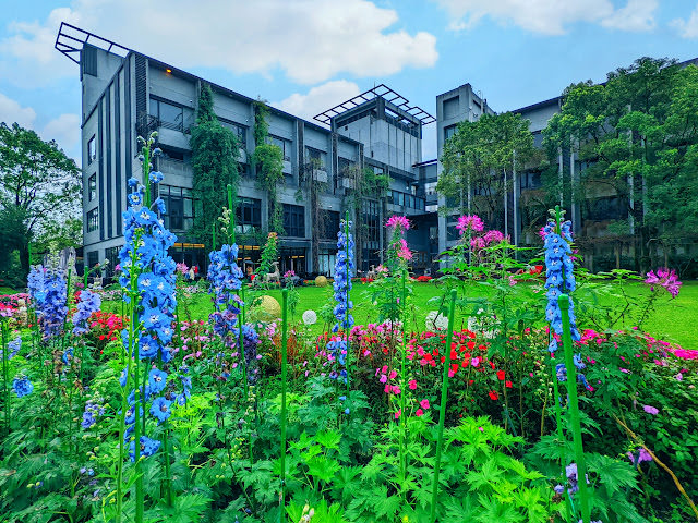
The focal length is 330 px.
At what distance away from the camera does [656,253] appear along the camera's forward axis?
68.7 feet

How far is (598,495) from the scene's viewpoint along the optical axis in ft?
5.90

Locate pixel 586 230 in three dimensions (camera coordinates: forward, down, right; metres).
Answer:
(24.58, -2.34, 17.85)

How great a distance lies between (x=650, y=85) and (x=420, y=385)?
26.5m

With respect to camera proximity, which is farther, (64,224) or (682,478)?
(64,224)

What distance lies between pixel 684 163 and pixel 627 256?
6706 millimetres

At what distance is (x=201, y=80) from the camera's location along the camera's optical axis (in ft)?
77.6

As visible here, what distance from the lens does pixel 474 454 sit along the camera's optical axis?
6.93ft

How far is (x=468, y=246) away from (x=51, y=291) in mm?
3447

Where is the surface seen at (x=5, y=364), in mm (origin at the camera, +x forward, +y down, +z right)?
(2779, 877, -2918)

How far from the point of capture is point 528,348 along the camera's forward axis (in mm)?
2979

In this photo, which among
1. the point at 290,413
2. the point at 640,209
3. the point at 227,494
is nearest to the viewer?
the point at 227,494

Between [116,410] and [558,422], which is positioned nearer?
[558,422]

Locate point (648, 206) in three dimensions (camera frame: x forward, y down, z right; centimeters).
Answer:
(1928, -325, 1767)

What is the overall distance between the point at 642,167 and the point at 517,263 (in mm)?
22910

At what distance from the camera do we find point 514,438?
2141 millimetres

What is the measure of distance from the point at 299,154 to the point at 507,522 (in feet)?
102

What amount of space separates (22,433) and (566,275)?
11.8ft

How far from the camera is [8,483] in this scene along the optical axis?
2.09m

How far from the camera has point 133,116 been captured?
2145 centimetres

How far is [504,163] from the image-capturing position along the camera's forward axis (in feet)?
71.5

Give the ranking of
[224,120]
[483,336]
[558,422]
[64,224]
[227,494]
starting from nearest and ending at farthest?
1. [558,422]
2. [227,494]
3. [483,336]
4. [224,120]
5. [64,224]
